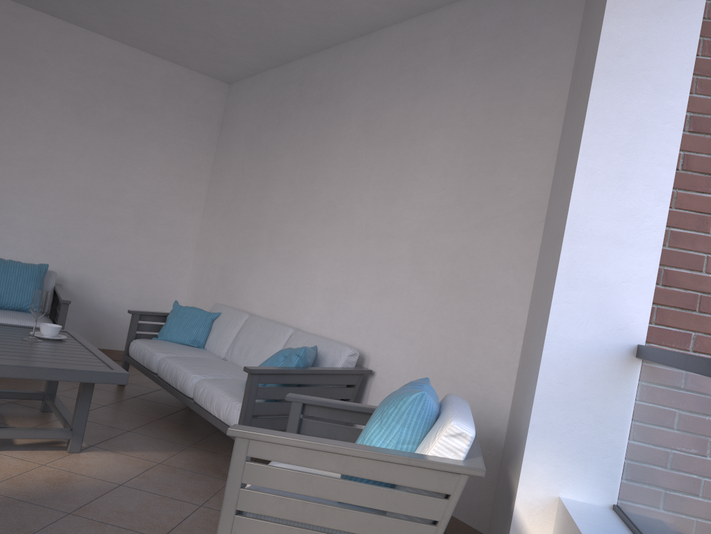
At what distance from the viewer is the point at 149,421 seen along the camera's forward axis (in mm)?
4026

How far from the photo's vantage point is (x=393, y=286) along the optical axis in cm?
369

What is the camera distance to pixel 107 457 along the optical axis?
3201 millimetres

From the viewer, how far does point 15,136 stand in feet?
17.1

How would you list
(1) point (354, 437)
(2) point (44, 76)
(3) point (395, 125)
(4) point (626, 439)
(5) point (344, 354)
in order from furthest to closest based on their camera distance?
1. (2) point (44, 76)
2. (3) point (395, 125)
3. (5) point (344, 354)
4. (1) point (354, 437)
5. (4) point (626, 439)

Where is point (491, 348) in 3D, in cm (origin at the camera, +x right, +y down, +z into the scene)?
(67, 40, 302)

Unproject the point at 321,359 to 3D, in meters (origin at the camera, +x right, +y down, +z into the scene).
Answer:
(-0.20, 0.56, 3.70)

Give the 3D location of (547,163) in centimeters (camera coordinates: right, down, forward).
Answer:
(92, -49, 295)

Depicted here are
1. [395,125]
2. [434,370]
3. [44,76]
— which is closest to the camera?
[434,370]

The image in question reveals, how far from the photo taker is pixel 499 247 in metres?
3.09

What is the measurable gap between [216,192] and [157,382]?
7.81 feet

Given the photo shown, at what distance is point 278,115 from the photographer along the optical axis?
208 inches

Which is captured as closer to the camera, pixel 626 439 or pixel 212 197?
pixel 626 439

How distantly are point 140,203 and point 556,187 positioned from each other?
14.1 feet

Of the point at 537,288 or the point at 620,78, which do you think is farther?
the point at 537,288

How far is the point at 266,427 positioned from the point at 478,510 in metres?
1.15

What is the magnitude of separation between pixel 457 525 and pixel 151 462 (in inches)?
63.6

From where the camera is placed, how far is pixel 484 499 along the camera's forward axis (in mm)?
2898

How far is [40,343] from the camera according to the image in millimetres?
3453

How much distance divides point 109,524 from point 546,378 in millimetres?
1799

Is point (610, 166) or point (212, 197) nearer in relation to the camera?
point (610, 166)

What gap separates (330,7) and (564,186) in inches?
92.0

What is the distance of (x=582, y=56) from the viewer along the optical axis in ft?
8.89
